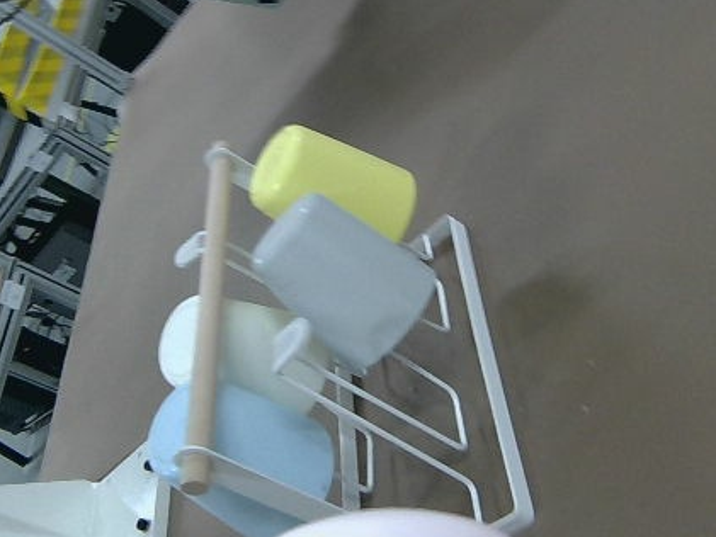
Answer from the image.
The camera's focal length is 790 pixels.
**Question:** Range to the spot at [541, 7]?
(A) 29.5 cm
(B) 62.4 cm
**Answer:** B

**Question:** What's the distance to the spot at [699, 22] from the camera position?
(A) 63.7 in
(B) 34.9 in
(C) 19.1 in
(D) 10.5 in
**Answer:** C

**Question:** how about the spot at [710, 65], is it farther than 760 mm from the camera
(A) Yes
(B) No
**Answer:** B

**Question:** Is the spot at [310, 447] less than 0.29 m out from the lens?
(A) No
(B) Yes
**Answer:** A

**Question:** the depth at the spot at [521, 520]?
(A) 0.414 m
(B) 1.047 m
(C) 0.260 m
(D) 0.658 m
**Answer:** A

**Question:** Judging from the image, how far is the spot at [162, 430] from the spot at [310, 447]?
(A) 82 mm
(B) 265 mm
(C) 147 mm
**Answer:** A

